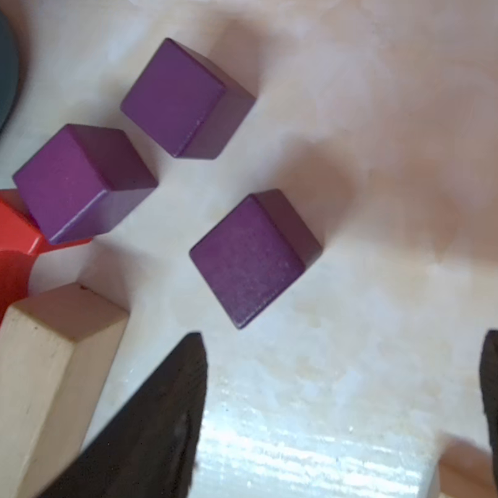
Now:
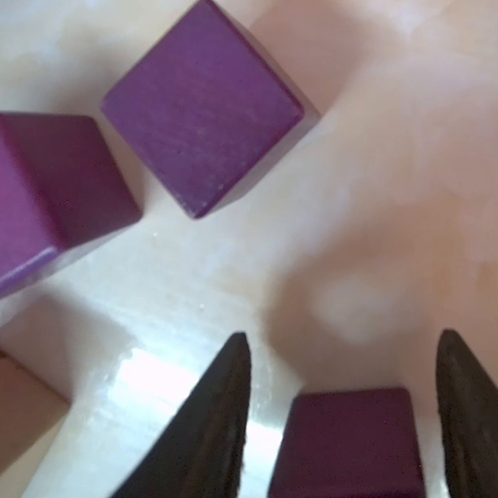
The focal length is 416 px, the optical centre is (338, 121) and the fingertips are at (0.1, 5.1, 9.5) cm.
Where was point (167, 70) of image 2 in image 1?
[152, 81]
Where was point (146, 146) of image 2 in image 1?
[145, 124]
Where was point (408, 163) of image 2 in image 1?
[313, 115]
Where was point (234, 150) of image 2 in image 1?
[191, 115]
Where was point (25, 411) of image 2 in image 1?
[100, 310]
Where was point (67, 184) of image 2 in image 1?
[110, 161]
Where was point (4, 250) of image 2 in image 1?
[79, 197]
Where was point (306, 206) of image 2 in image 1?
[255, 156]
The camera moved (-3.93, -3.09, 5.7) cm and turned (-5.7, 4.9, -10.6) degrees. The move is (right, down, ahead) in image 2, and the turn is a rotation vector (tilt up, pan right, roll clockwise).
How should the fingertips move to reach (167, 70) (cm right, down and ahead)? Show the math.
Same point in image 1: (152, 81)
Lens distortion: small
With the camera's turn undone = (152, 81) rotated by (5.7, -4.9, 10.6) degrees = (119, -3)
Disparity in y = -3 - 70 = -73 px
Pixels from centre = -3 - 121 = -124 px
Depth = (focal length * move down - pixels from centre * move ahead) / disparity = (416 * (-3.09) - (-124) * 5.7) / (-73) = (-1285.44 - (-706.8)) / (-73) = -578.64 / (-73) = 7.9 cm
Right of the camera = (x - centre x) * depth / focal length = (167 - 338) * 7.9 / 416 = -3.2 cm
Down from the camera = (y - centre y) * depth / focal length = (70 - 121) * 7.9 / 416 = -1.0 cm
From the fingertips = (right, down, depth) - fingertips = (-3.2, -1.0, 7.9) - (0.1, 5.1, 9.5) = (-3.3, -6.1, -1.6) cm
Between the fingers? no
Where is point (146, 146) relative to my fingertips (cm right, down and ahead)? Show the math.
Same point in image 1: (145, 124)
Lens distortion: small
With the camera's turn undone = (145, 124) rotated by (5.7, -4.9, 10.6) degrees = (105, 41)
Disparity in y = 41 - 146 = -105 px
Pixels from centre = 41 - 121 = -80 px
Depth = (focal length * move down - pixels from centre * move ahead) / disparity = (416 * (-3.09) - (-80) * 5.7) / (-105) = (-1285.44 - (-456)) / (-105) = -829.44 / (-105) = 7.9 cm
Right of the camera = (x - centre x) * depth / focal length = (146 - 338) * 7.9 / 416 = -3.6 cm
Down from the camera = (y - centre y) * depth / focal length = (146 - 121) * 7.9 / 416 = 0.5 cm
From the fingertips = (right, down, depth) - fingertips = (-3.6, 0.5, 7.9) - (0.1, 5.1, 9.5) = (-3.7, -4.6, -1.6) cm
Between the fingers? no
